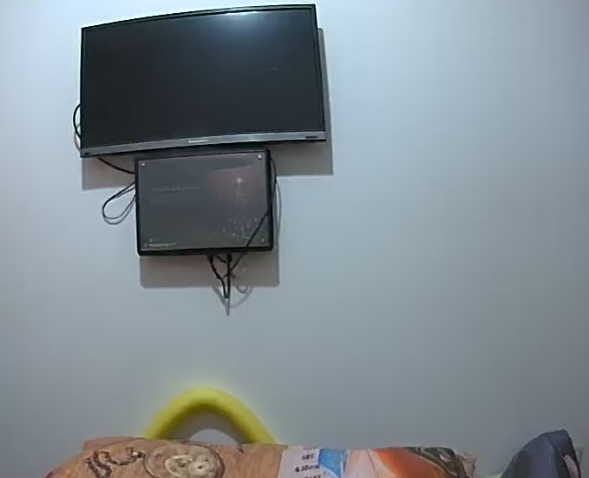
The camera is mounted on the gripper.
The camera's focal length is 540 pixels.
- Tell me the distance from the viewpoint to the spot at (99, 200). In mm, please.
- ~1562 mm.
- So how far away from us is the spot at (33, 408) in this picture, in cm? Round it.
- ~153 cm.
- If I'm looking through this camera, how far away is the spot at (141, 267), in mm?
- ~1556 mm.
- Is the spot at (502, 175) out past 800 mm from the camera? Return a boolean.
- True
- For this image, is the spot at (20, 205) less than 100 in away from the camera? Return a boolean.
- True
